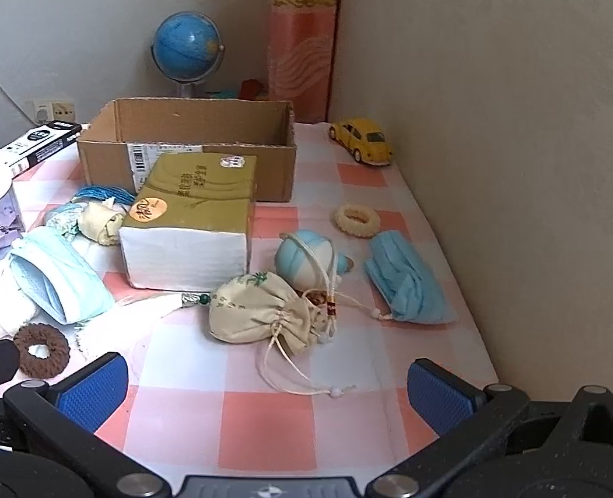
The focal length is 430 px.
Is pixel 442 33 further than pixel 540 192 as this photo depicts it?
Yes

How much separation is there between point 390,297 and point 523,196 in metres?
0.13

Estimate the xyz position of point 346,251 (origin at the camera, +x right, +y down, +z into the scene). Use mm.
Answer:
(36, 2, 392)

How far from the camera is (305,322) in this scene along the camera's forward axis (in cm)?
27.9

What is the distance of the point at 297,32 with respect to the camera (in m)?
0.91

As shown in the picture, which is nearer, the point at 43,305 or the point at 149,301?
the point at 43,305

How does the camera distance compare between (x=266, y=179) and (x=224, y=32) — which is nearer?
(x=266, y=179)

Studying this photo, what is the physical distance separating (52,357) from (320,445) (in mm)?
181

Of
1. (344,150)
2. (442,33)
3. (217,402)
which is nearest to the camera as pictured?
(217,402)

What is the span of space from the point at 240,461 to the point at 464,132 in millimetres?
332

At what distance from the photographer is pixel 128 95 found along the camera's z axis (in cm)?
132.6

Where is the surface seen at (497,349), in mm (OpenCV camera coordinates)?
(149, 77, 309)

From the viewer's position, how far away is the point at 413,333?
0.32 metres

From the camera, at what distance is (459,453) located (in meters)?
0.06

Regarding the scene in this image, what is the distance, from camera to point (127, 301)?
314mm

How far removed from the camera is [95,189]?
418 mm

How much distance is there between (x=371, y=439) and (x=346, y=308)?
0.12 meters

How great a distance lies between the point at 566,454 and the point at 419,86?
491 mm

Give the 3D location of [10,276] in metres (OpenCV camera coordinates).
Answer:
(-0.217, 0.019, 0.267)

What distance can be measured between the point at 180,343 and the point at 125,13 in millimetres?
1295

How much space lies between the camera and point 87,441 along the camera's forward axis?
0.06 m

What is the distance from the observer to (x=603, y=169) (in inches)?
8.05

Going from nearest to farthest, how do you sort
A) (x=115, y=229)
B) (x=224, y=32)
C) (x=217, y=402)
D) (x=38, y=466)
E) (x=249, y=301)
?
1. (x=38, y=466)
2. (x=217, y=402)
3. (x=249, y=301)
4. (x=115, y=229)
5. (x=224, y=32)
